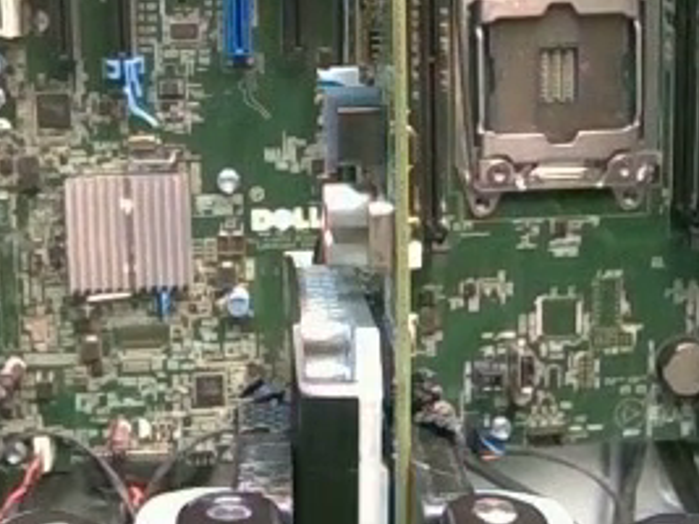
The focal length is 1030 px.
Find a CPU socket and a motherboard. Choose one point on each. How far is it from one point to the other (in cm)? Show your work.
CPU socket: pixel (553, 111), depth ≈ 37.5 cm
Motherboard: pixel (171, 53), depth ≈ 36.8 cm
Difference in the image plane ≈ 14.0 cm
Depth difference = 37.5 − 36.8 = 0.7 cm
Straight-line distance = √(difference in the image plane² + depth difference²) = √(14.0² + 0.7²) = 14.0 cm
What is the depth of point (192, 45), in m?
0.368
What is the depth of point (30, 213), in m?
0.371
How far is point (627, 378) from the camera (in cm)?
39.2
